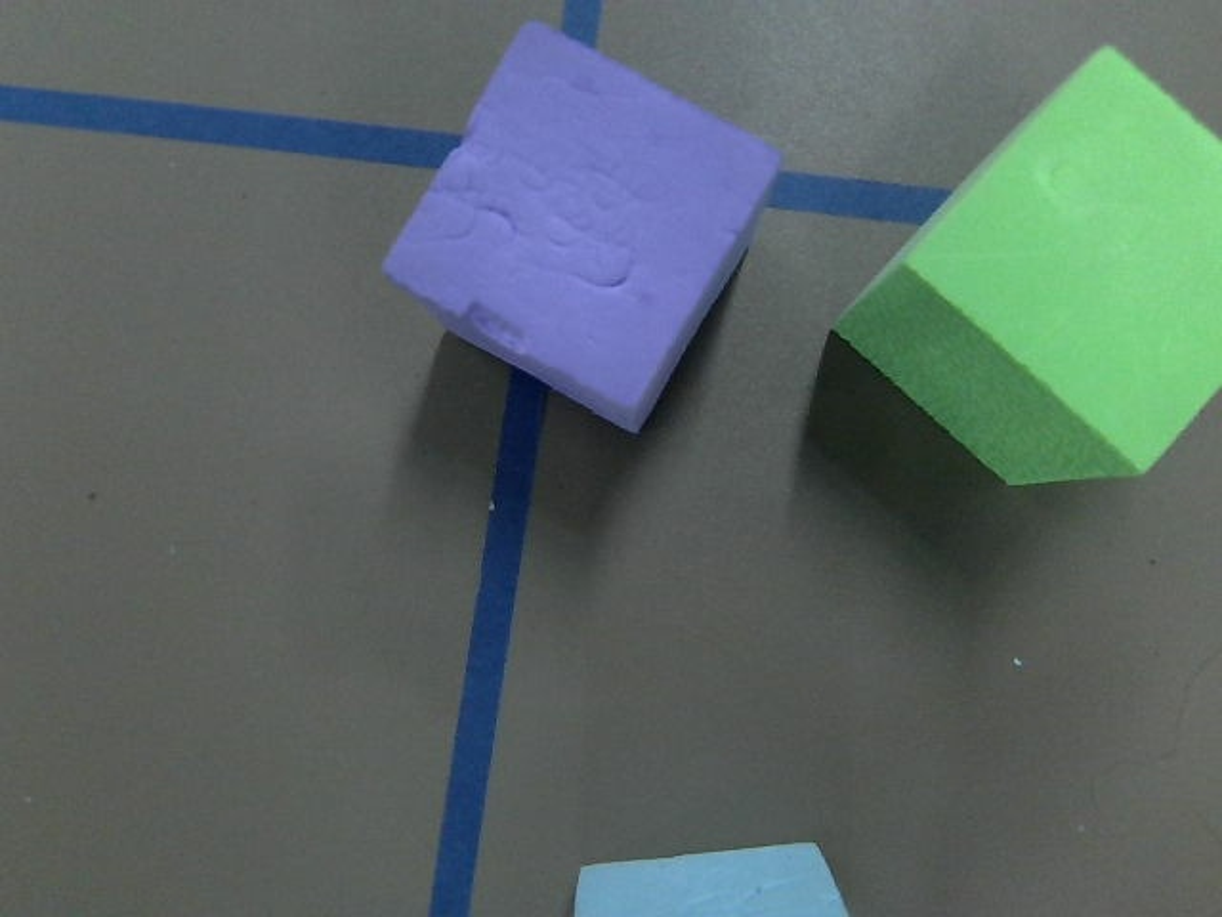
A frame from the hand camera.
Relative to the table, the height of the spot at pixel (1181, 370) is 2.4 in.
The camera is 8.9 in above the table.
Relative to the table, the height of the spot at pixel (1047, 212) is 2.4 in.
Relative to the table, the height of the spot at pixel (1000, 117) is 0.0 in.
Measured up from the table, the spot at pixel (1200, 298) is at 2.4 in.
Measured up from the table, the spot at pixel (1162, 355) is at 2.4 in.
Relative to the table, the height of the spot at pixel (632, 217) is 2.3 in.
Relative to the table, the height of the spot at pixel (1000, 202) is 2.4 in.
